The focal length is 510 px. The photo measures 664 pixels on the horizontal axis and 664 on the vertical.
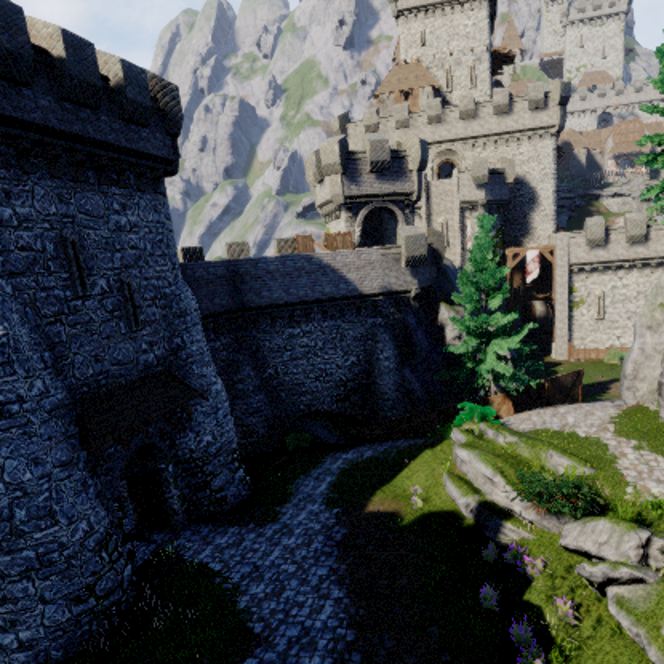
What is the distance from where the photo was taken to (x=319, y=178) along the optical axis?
35.3 metres

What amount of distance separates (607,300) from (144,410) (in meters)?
38.9

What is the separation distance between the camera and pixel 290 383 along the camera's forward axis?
30075mm

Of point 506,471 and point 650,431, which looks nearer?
point 506,471

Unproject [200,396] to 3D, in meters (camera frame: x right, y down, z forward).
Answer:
(-5.22, 2.69, 21.01)

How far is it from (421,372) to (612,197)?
60843mm

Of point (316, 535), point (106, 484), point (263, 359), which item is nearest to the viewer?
point (106, 484)

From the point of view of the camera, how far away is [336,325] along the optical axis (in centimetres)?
3035

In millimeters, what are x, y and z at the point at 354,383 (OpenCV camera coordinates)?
(1464, 3237, 30973)

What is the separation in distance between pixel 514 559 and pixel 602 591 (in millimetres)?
3061

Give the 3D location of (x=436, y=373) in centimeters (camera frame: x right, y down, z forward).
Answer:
(589, 242, 2813)

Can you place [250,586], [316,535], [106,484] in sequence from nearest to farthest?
[250,586]
[106,484]
[316,535]

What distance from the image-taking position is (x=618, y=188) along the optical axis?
242 feet

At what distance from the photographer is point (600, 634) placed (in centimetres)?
1120

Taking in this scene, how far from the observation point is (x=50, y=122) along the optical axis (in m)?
16.1

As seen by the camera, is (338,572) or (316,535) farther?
(316,535)

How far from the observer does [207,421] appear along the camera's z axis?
21566mm

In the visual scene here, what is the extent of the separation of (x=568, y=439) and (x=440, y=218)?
31.8m

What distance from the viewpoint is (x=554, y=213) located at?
4832 cm

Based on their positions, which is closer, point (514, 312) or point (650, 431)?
point (650, 431)

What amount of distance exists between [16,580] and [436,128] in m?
47.9

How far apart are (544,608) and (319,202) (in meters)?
30.7

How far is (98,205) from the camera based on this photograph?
18254mm
